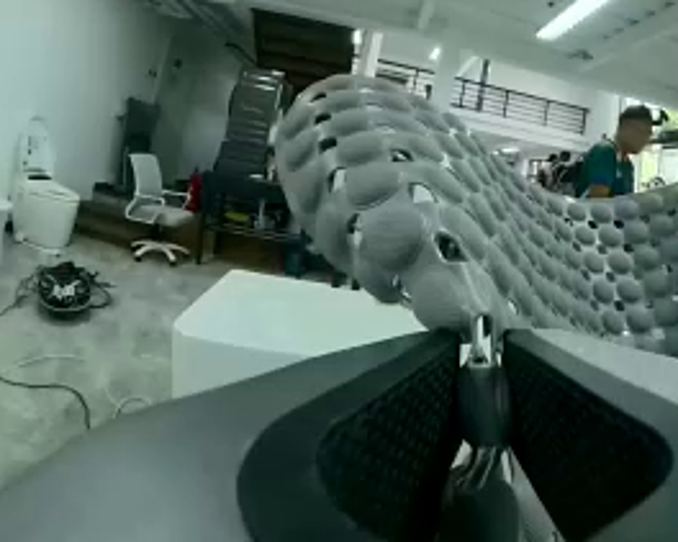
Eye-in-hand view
Estimate the distance between the camera and pixel (x=363, y=1). Use meters. A rough figure will do.
3.3 meters
which of pixel (x=258, y=322) and pixel (x=268, y=294) does the camera see from farther away
pixel (x=268, y=294)
What is the depth value of pixel (x=247, y=191) in meters? A rough figure will do.
3.6 meters
Pixel (x=155, y=191) is less than 2 meters from camera, true?
no
Give me the depth of pixel (x=240, y=160). Use meters. A rough figure will do.
4.2 meters
Estimate the distance between the camera and pixel (x=237, y=104). Use meters. A rough figure will do.
4.0 meters
